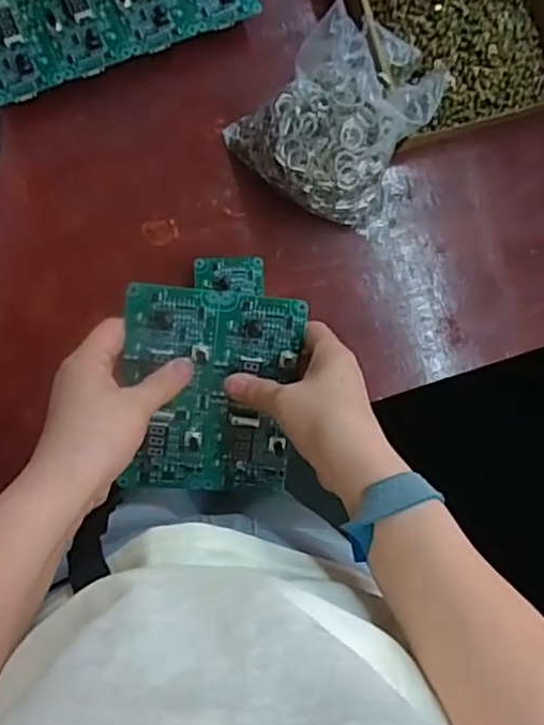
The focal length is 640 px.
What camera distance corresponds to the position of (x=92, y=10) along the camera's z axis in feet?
1.79

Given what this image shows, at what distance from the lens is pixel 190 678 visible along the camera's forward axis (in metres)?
0.22

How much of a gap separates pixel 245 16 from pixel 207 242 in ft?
0.61

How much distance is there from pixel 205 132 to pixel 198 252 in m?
0.10

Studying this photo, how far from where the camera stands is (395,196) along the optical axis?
590mm

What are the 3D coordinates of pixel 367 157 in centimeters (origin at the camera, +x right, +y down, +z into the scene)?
(7.6, -16.0, 52.1)

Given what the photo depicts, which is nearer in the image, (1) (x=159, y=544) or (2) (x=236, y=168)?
(1) (x=159, y=544)

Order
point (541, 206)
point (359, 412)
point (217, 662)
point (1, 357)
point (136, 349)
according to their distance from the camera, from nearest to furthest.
1. point (217, 662)
2. point (359, 412)
3. point (136, 349)
4. point (1, 357)
5. point (541, 206)

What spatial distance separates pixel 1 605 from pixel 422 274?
0.44 meters

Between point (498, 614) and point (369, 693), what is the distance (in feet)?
0.44

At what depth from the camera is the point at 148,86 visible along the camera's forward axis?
56.9 centimetres

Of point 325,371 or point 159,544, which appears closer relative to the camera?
point 159,544

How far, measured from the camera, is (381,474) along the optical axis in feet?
1.14

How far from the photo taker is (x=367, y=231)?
1.918 ft

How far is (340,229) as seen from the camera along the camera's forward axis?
1.903 ft

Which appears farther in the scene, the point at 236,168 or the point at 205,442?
the point at 236,168

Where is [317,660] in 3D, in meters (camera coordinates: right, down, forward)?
(0.017, 0.113, 0.236)

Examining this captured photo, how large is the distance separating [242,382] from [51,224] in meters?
0.26

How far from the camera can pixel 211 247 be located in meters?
0.58

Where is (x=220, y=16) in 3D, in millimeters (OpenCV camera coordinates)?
(-43, -285, 561)

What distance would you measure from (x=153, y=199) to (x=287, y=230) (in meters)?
0.12

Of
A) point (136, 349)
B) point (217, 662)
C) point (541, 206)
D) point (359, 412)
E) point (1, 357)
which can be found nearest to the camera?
point (217, 662)

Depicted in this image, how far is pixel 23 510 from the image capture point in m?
0.32
